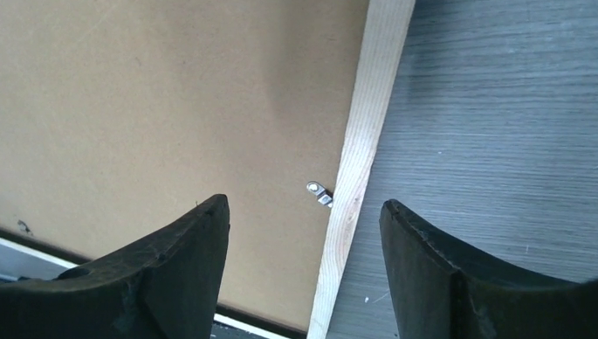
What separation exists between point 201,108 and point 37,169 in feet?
0.556

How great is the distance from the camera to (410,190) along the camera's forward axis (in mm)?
203

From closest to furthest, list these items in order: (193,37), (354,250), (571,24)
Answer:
(571,24) < (193,37) < (354,250)

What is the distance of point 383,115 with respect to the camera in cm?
16.7

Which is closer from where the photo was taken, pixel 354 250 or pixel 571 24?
pixel 571 24

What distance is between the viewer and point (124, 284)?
0.225 ft

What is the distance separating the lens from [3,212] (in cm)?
36.8

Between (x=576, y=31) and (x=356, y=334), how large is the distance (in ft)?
0.941

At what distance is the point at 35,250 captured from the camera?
0.398m

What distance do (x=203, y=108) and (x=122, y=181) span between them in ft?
0.346

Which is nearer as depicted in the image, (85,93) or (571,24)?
(571,24)

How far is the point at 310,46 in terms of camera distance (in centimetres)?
16.6

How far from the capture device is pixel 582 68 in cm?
13.6

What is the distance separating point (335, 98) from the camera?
18.0 centimetres

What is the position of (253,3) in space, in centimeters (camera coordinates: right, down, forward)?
(-1.9, -7.1, 16.1)

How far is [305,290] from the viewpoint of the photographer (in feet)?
1.015

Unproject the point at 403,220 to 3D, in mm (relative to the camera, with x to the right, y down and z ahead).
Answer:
(32, 16, 114)

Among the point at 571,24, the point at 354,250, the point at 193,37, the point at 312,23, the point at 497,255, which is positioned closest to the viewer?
the point at 571,24

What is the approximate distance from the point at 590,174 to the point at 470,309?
0.142 metres

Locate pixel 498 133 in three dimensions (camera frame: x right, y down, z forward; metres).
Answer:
(0.090, -0.016, 0.165)

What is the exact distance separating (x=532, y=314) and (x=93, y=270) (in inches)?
3.13

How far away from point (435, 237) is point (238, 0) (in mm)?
127

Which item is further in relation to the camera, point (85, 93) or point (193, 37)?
point (85, 93)
